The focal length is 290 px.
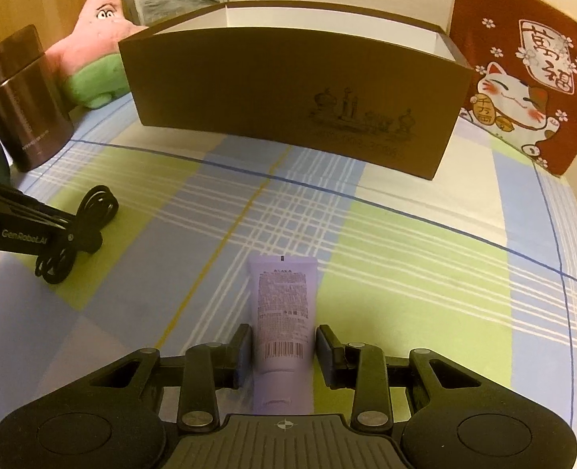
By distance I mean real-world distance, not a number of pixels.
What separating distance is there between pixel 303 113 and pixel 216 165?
93mm

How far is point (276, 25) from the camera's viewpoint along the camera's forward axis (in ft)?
1.297

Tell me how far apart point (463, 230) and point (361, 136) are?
12.1cm

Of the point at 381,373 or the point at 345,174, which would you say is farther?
the point at 345,174

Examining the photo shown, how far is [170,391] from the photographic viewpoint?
13.1cm

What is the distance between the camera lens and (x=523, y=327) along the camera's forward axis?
16.4cm

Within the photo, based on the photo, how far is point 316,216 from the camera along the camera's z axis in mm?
229

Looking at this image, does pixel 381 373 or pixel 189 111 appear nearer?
pixel 381 373

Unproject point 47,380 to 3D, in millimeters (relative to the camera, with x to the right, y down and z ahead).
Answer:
(-167, 96, 136)

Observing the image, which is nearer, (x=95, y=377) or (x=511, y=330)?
(x=95, y=377)

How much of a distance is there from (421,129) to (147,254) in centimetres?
24.1

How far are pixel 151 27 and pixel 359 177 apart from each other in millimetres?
307

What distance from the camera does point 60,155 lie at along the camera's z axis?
30.6 cm

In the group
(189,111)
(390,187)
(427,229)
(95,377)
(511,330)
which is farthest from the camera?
(189,111)

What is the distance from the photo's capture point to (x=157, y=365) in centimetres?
7.8

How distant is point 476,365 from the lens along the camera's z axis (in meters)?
0.151

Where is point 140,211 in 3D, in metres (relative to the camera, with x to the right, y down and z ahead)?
(-0.127, -0.022, 0.234)

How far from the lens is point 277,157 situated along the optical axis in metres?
0.275

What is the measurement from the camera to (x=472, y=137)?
1.059ft

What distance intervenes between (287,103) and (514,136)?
319 mm

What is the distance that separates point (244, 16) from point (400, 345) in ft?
1.661

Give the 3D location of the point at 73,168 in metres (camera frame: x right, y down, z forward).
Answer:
(-0.255, -0.085, 0.284)

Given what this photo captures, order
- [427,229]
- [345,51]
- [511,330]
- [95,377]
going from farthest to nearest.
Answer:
[427,229]
[345,51]
[511,330]
[95,377]
